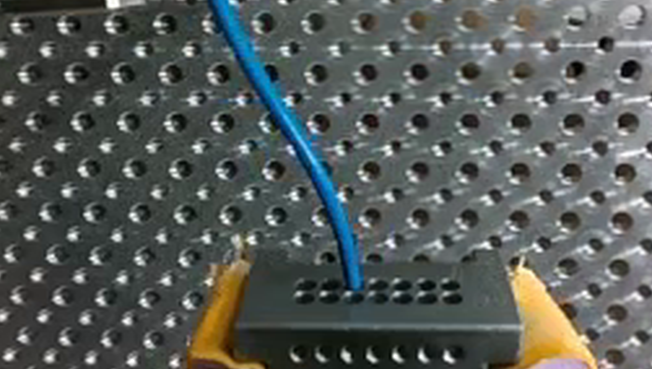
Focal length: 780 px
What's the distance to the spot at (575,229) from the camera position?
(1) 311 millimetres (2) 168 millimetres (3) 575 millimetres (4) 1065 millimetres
1
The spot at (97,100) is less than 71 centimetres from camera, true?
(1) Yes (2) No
1
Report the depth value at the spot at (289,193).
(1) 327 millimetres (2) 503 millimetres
1
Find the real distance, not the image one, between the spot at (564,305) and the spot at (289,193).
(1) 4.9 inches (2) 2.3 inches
1
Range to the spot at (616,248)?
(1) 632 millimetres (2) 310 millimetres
2
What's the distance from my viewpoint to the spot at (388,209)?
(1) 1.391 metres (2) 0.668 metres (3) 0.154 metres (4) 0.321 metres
4
